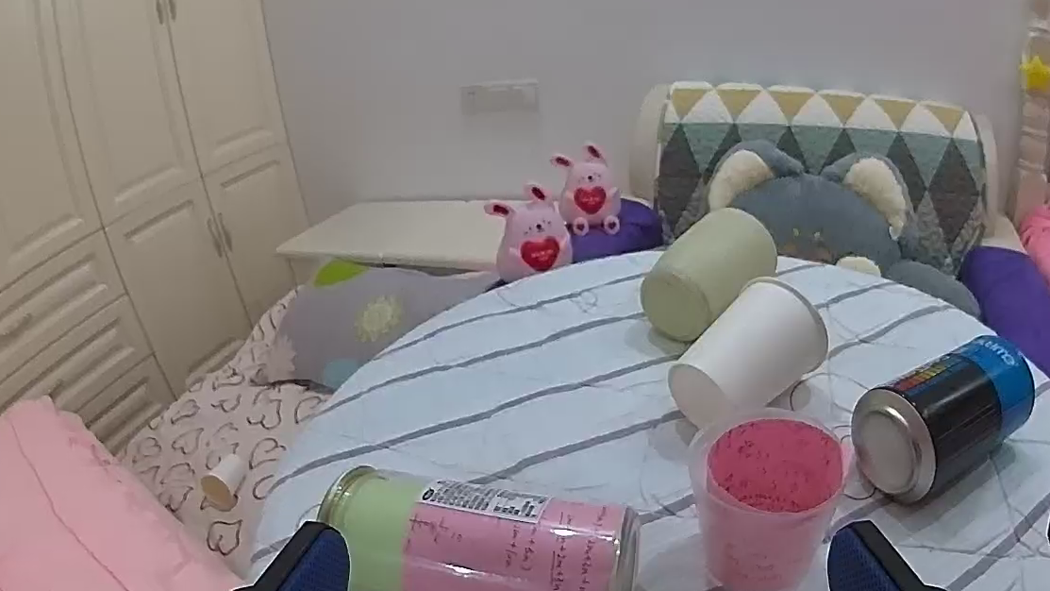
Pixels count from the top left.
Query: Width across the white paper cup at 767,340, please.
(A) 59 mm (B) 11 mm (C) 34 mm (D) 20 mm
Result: A
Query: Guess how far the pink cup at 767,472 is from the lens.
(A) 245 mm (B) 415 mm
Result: A
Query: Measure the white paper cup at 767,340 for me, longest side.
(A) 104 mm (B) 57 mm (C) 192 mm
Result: A
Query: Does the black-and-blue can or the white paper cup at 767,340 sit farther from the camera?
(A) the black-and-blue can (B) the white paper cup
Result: B
